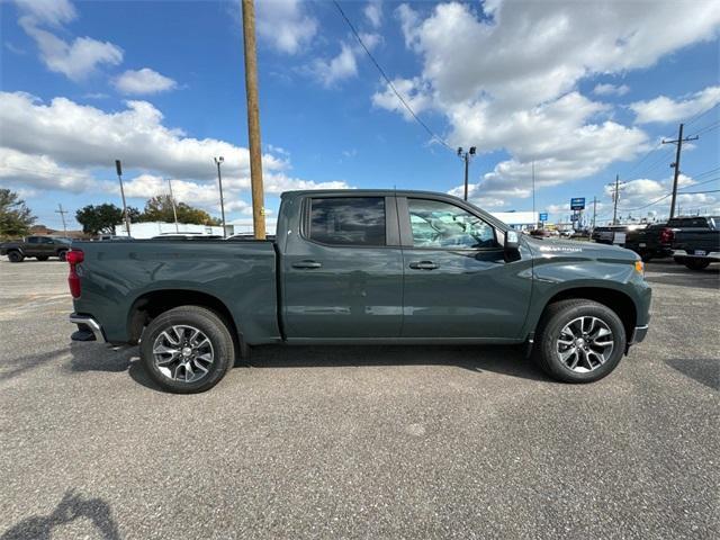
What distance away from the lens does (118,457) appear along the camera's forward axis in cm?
225

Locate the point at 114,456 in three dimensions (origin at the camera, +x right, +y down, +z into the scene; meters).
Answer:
(-1.62, 1.23, 2.26)

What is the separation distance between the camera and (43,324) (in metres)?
5.44

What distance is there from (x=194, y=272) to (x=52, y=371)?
2115 millimetres

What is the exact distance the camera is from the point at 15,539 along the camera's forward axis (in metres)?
1.65

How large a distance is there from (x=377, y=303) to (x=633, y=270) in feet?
8.01

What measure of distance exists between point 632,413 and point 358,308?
2347 mm

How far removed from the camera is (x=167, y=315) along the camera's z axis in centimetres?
309

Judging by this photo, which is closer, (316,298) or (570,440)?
(570,440)

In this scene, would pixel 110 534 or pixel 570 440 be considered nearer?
pixel 110 534

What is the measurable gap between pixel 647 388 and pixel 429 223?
8.13 feet

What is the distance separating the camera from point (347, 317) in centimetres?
313

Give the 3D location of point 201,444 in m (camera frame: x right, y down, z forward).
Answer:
(-1.10, 1.22, 2.38)

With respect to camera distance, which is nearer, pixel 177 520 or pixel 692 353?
pixel 177 520

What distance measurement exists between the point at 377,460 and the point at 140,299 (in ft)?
8.20

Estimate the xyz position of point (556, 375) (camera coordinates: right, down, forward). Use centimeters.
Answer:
(184, 98, 320)

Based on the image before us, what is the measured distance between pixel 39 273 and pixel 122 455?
15951 mm

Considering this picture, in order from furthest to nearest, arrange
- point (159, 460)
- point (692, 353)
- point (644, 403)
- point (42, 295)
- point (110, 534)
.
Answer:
point (42, 295)
point (692, 353)
point (644, 403)
point (159, 460)
point (110, 534)

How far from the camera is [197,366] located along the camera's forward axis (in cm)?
313

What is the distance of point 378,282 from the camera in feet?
10.1

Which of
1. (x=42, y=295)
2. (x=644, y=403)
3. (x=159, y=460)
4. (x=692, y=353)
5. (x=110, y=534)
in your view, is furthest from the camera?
(x=42, y=295)

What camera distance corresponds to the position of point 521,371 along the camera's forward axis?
11.5 ft

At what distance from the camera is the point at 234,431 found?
2.53 metres
